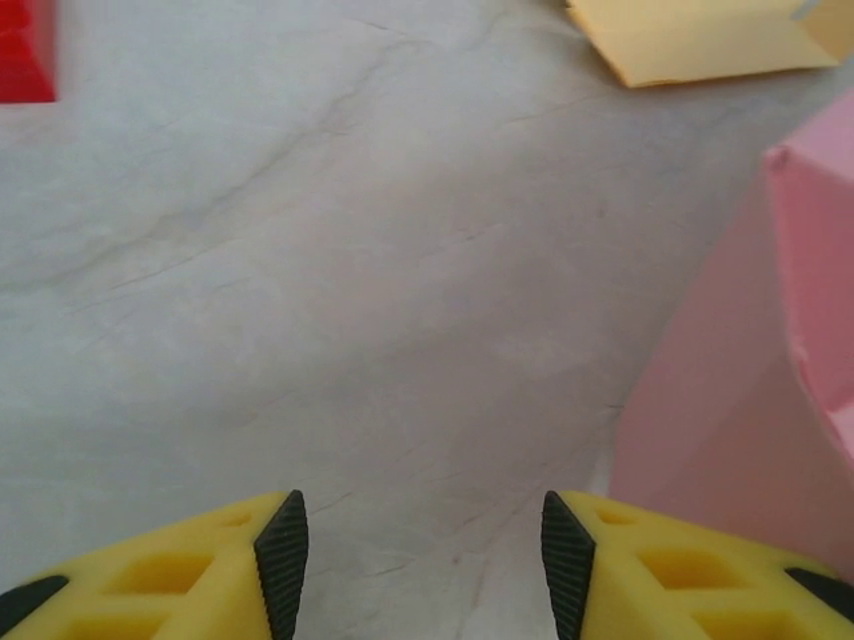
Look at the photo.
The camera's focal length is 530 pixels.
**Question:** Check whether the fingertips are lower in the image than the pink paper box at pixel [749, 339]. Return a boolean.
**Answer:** True.

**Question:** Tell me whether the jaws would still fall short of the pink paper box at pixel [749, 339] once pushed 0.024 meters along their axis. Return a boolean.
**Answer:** False

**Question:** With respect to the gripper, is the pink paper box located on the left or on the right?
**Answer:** Right, as far as I can tell.

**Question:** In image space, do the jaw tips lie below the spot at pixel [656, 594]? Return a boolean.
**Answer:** False.

